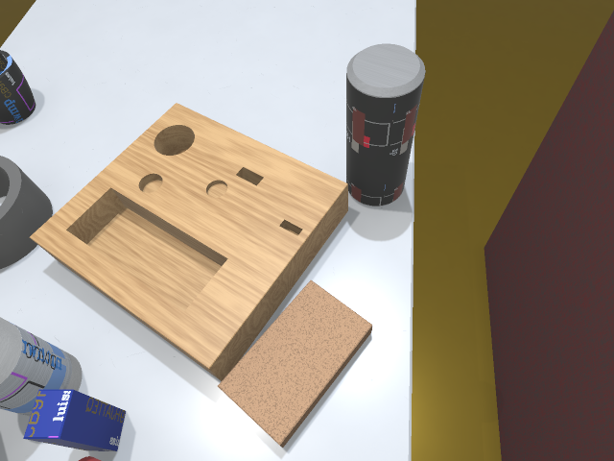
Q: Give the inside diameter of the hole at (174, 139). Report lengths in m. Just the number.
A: 0.038
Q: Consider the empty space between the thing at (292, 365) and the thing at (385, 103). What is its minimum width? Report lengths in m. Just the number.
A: 0.092
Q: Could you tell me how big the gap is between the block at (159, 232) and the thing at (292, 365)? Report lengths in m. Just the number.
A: 0.004
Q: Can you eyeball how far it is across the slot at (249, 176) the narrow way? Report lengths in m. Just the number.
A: 0.010
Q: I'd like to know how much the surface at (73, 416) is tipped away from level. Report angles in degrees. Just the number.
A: 90
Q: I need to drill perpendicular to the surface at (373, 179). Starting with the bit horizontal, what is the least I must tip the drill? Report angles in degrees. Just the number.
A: 0
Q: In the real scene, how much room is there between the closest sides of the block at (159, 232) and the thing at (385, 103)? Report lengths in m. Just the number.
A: 0.012
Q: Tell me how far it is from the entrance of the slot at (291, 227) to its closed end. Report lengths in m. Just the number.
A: 0.013
